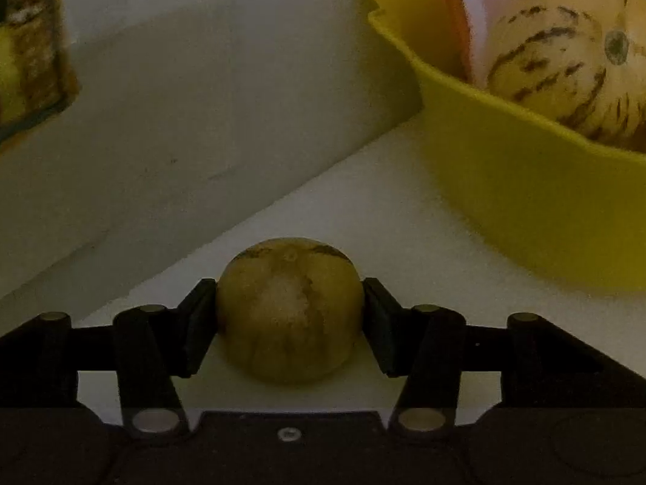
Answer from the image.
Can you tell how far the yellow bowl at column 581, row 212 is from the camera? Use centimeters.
10.8 centimeters, roughly.
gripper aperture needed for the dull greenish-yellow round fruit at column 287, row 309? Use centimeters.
My estimate is 4.0 centimeters.
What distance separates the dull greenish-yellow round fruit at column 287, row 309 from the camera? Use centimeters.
It's roughly 11.5 centimeters from the lens.
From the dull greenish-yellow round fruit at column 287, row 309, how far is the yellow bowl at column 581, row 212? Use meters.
That's roughly 0.086 meters.
